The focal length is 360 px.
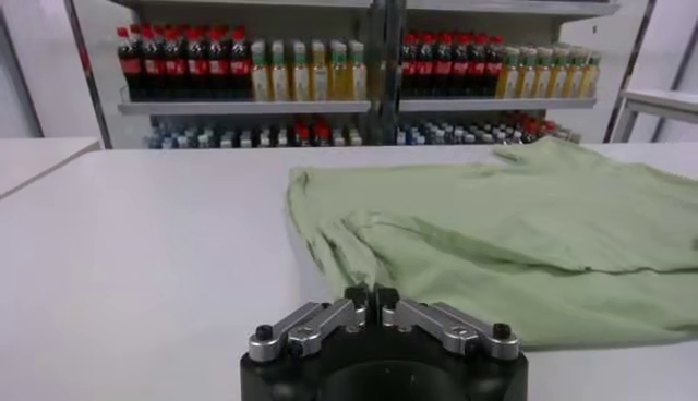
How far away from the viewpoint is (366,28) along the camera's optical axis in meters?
1.358

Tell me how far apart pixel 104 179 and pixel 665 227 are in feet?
2.129

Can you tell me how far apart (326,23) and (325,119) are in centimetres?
39.7

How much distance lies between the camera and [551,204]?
41.1 centimetres

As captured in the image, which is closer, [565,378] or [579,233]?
[565,378]

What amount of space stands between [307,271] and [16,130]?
2.205 metres

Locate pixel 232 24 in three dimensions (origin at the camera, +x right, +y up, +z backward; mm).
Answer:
(-473, 739, -1454)

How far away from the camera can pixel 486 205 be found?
404mm

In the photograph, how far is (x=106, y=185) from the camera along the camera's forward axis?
1.425 ft

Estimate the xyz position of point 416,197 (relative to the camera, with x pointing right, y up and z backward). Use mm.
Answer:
(78, 10, -419)

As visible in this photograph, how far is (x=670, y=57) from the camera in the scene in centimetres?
213.7

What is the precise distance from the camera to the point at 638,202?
1.414 ft

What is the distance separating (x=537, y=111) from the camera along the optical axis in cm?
174.9

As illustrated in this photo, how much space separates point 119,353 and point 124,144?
1.465 meters

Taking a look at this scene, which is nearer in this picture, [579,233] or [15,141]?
[579,233]

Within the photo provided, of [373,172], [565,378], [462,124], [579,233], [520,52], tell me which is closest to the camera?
[565,378]

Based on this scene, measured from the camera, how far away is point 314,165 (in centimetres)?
51.9
